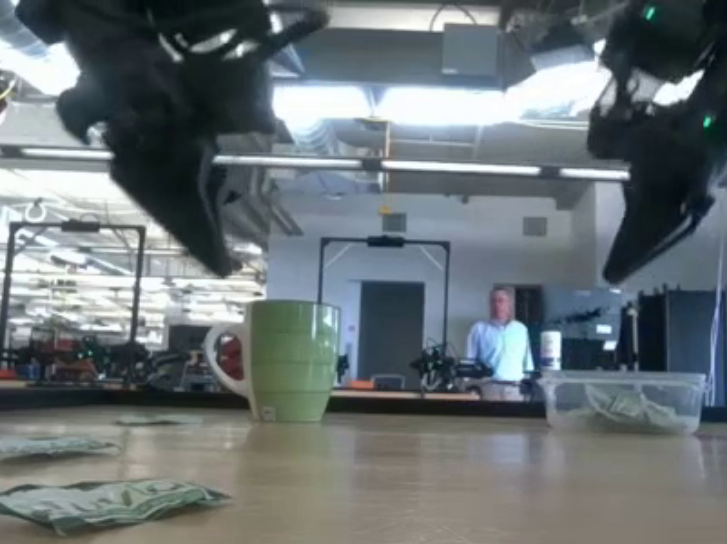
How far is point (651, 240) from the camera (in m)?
0.451
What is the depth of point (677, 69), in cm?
46.7
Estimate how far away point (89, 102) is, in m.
0.300
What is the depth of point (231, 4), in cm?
39.6
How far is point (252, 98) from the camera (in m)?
0.381
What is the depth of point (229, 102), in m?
0.384
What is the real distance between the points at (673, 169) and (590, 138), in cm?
10.7
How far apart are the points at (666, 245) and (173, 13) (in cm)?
40.0
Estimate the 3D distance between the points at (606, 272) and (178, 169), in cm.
32.0
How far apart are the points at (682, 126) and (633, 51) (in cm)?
7.5
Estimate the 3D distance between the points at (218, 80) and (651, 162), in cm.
28.6
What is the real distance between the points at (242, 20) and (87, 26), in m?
0.096
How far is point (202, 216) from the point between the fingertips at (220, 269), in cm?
3.6
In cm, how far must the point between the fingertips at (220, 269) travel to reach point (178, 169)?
6.6
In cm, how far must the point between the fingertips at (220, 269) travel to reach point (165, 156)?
7.6
